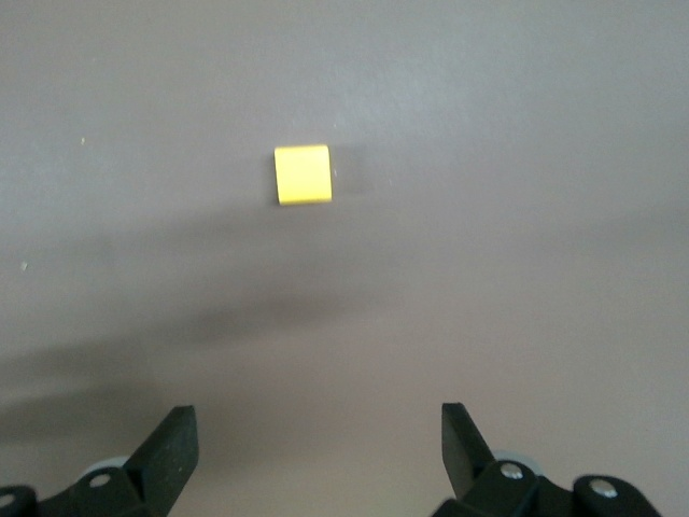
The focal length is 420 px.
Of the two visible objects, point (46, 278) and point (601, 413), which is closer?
point (46, 278)

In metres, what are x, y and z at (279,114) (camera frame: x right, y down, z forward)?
(-0.067, -0.144, 0.412)

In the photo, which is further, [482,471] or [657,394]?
[657,394]

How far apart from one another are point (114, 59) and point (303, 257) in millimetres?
263

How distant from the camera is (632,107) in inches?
16.77

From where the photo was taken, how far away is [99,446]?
1.610 feet

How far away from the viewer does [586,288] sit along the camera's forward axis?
47.2 cm

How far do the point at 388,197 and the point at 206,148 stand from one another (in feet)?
0.628

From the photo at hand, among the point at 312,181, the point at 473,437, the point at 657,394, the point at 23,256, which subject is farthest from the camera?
the point at 657,394

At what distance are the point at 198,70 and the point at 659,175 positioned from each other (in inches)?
19.30

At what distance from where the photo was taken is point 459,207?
44.3 cm

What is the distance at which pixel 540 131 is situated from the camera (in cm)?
42.8

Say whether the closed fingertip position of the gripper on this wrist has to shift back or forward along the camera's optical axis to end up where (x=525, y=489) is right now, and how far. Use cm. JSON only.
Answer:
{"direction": "back", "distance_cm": 6.7}

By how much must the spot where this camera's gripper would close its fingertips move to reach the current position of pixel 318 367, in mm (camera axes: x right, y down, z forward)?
(-23, 64, 316)

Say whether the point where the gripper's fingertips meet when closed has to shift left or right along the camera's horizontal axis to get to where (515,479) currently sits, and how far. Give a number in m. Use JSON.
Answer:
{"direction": "right", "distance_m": 0.052}

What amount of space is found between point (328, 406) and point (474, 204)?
28.5 cm

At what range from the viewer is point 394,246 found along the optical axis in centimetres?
45.0

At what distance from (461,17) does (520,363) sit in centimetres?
38.0

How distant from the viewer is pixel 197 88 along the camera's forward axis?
15.86 inches

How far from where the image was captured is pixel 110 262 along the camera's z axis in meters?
0.439

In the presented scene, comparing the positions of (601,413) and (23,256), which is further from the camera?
(601,413)

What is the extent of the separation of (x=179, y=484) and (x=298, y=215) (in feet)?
1.069

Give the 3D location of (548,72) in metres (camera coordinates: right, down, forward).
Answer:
(0.202, -0.188, 0.414)

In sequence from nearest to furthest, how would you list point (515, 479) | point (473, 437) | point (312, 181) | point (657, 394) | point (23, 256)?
point (515, 479) < point (473, 437) < point (312, 181) < point (23, 256) < point (657, 394)

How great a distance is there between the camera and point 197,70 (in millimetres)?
399

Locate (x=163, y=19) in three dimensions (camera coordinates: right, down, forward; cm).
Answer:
(-17.3, -22.5, 38.7)

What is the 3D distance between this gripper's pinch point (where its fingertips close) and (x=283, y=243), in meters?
0.296
